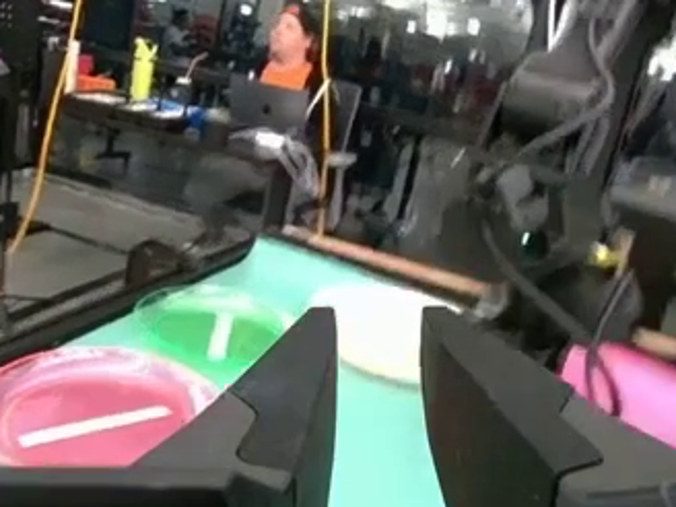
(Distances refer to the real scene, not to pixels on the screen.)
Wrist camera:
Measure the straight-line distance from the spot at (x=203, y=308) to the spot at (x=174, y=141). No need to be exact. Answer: Estimated: 173 centimeters.
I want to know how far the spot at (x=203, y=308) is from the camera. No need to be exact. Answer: 63 centimeters or so.
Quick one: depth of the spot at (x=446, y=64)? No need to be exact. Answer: About 354 centimeters.
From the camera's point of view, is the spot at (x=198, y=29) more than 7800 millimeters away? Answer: no
